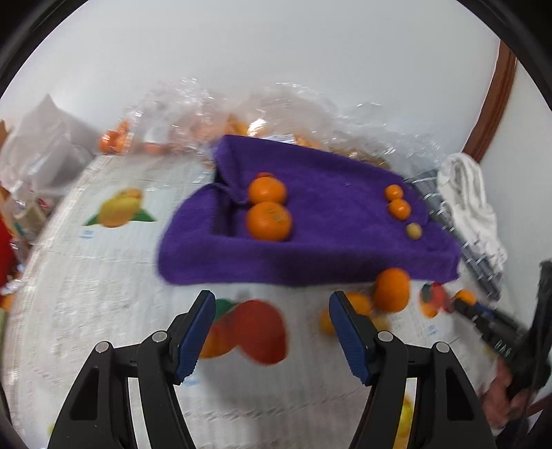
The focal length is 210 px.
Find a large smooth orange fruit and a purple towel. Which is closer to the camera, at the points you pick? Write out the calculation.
Large smooth orange fruit: pixel (267, 220), depth ≈ 18.1 cm
Purple towel: pixel (345, 237), depth ≈ 23.3 cm
Depths: 18.1 < 23.3
Answer: large smooth orange fruit
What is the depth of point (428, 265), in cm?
21.0
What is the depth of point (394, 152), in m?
0.324
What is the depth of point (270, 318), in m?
0.156
